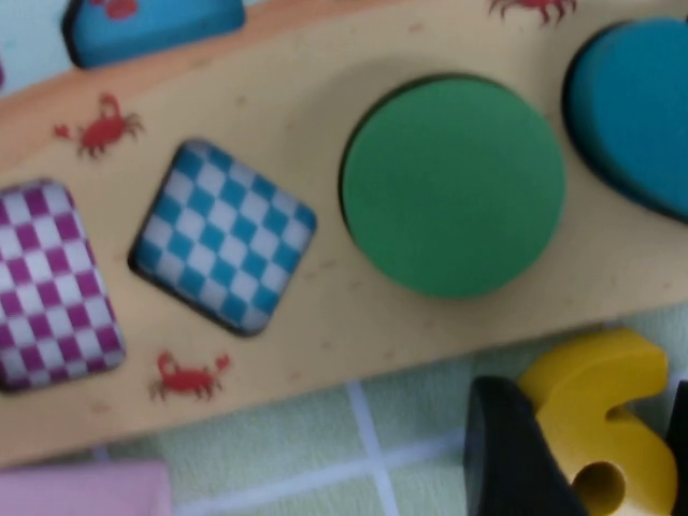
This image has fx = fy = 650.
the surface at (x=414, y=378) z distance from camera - 0.12 meters
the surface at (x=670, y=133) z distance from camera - 0.10 meters
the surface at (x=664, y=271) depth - 0.11 meters
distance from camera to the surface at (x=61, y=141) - 0.10 meters
